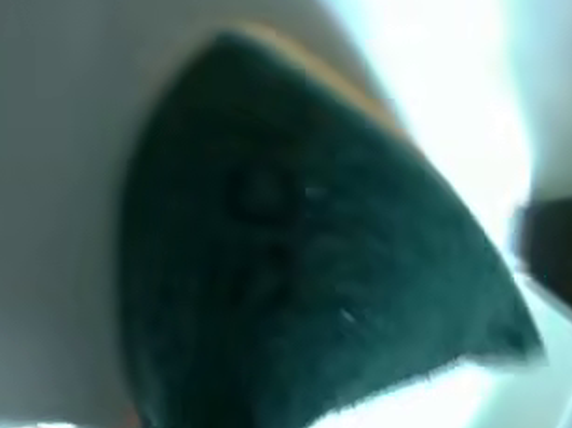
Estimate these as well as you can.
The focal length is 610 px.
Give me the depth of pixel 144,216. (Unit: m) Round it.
0.09
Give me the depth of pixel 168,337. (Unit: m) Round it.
0.09
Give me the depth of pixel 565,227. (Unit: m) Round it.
0.12
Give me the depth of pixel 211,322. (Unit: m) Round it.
0.09
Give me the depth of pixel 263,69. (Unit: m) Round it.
0.09
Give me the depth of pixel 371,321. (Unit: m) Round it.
0.11
